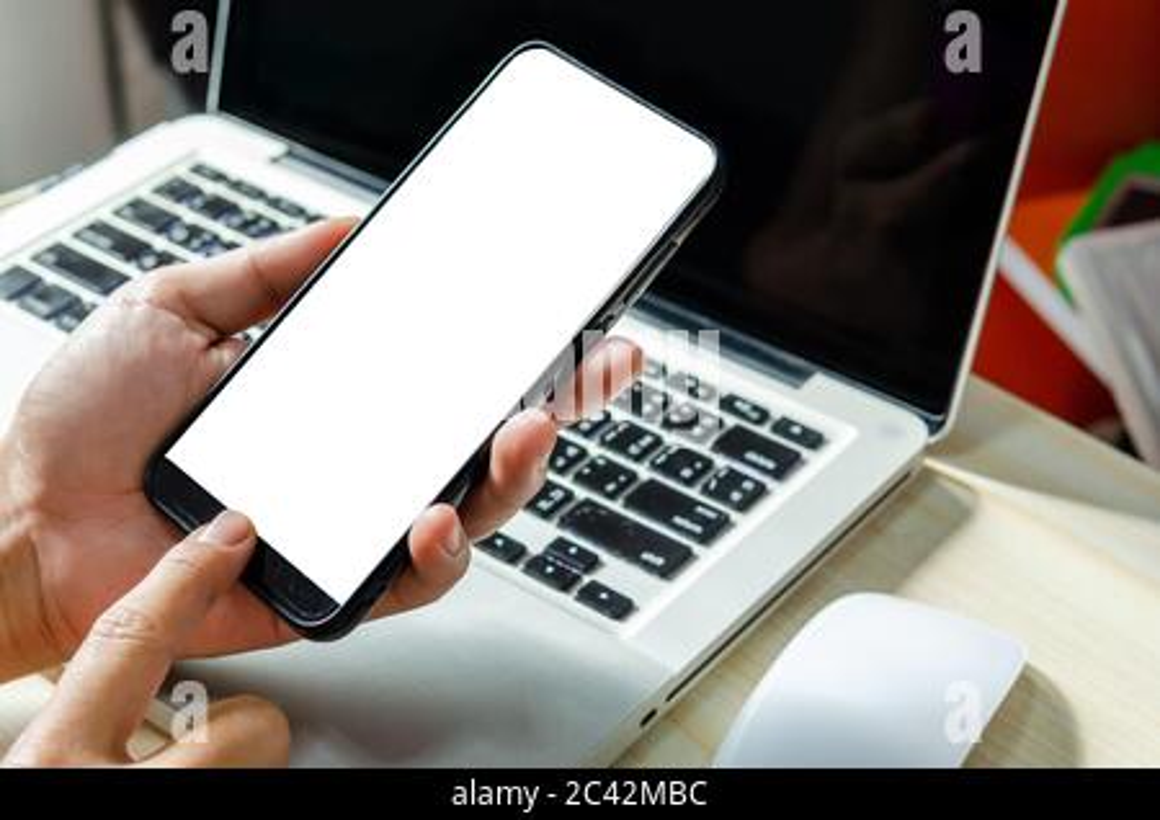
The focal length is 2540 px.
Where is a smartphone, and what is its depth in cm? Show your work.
Location: (434, 328)
Edge pixels: (248, 581), (640, 101)
Size in the image = sqrt((640 - 248)^2 + (581 - 101)^2) = 620 px
Physical size: about 16.9 cm
Distance = focal length * physical size / size in the image = 2540 * 16.9 / 620 = 69.2 cm
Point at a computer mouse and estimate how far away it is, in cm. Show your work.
Location: (875, 689)
Edge pixels: (725, 738), (1024, 651)
Size in the image = sqrt((1024 - 725)^2 + (738 - 651)^2) = 311 px
Physical size: about 8.0 cm
Distance = focal length * physical size / size in the image = 2540 * 8.0 / 311 = 65.3 cm
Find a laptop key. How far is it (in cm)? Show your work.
Location: (627, 537)
Edge pixels: (568, 511), (686, 563)
Size in the image = sqrt((686 - 568)^2 + (563 - 511)^2) = 129 px
Physical size: about 3.6 cm
Distance = focal length * physical size / size in the image = 2540 * 3.6 / 129 = 70.9 cm
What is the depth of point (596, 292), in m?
0.678
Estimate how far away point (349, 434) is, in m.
0.686
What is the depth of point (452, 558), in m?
0.655
